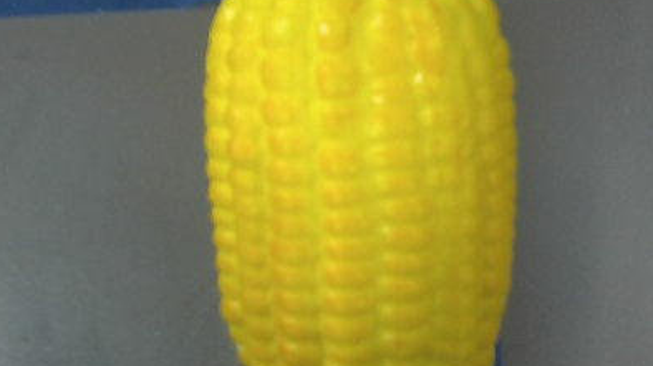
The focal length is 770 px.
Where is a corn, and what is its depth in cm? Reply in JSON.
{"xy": [360, 138], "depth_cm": 10.6}
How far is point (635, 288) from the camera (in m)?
0.213
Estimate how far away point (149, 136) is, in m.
0.204
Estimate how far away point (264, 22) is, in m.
0.111
